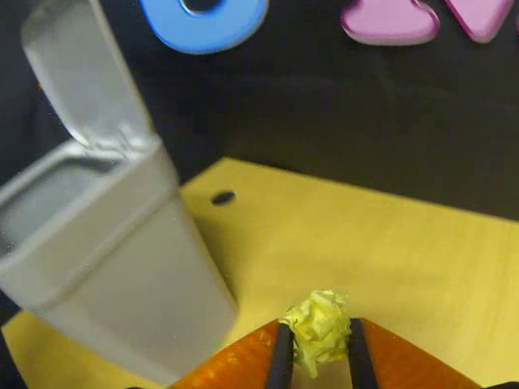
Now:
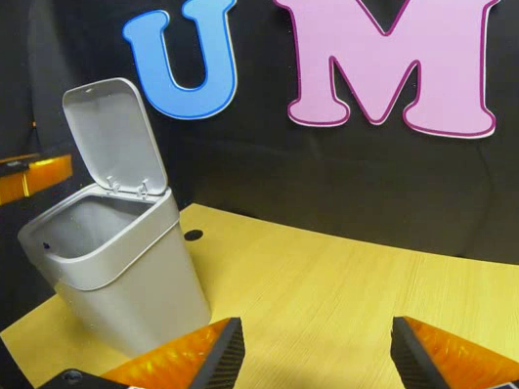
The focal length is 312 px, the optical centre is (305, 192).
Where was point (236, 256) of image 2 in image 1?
[277, 226]
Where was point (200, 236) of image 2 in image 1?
[232, 199]
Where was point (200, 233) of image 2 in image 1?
[232, 195]
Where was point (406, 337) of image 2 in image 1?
on the gripper
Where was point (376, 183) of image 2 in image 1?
[473, 126]
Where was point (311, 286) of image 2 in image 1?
[381, 271]
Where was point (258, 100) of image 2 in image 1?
[299, 19]
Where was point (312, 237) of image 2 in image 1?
[378, 201]
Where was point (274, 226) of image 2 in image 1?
[327, 186]
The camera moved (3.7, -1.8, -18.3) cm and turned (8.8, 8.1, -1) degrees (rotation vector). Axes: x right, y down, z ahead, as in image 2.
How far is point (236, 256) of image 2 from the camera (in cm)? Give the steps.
Same point in image 1: (277, 226)
Lens distortion: too large to triangulate
Estimated depth ~ 70.2 cm
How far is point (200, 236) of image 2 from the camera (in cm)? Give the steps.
Same point in image 1: (232, 199)
Lens distortion: too large to triangulate
Estimated depth ~ 77.9 cm
